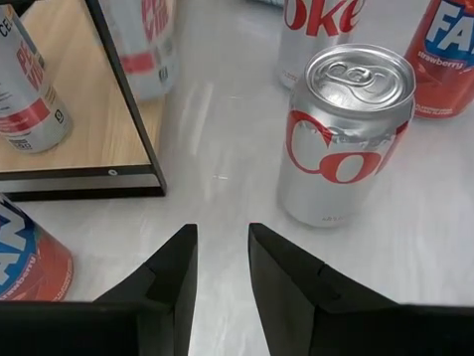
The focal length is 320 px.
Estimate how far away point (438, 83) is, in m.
0.259
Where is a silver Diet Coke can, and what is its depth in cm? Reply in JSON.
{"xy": [350, 116], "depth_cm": 15.8}
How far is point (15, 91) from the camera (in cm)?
22.4
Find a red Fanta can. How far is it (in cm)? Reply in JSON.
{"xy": [456, 53], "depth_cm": 23.6}
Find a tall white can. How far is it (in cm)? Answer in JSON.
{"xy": [138, 16], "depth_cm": 22.3}
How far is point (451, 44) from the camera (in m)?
0.235
